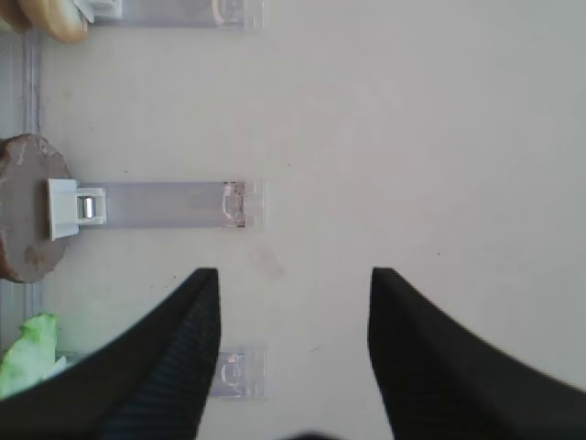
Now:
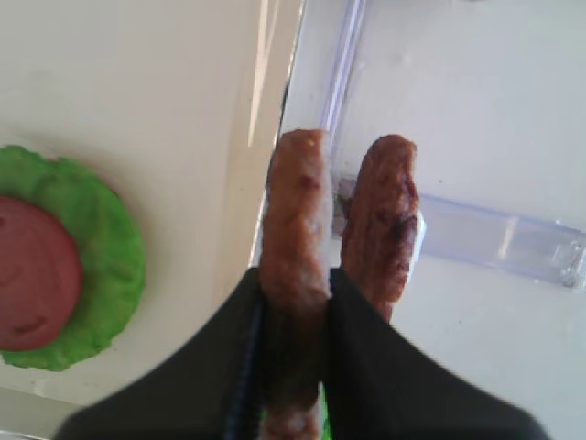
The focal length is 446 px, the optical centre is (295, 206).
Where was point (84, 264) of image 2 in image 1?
out of view
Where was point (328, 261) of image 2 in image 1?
moved
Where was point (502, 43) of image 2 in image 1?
[134, 65]
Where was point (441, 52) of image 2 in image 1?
[94, 79]
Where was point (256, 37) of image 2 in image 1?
out of view
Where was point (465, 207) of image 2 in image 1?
[150, 185]
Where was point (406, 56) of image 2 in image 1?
[70, 87]
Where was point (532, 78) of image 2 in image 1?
[164, 83]
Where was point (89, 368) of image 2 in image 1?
out of view
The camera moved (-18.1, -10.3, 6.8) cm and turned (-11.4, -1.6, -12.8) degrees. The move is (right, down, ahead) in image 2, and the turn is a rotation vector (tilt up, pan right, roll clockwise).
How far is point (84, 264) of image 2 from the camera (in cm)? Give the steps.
Same point in image 1: out of view, so can't triangulate
Depth ≈ 24.2 cm
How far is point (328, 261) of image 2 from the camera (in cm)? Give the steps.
Same point in image 1: it moved, so can't triangulate
Depth ≈ 10.4 cm
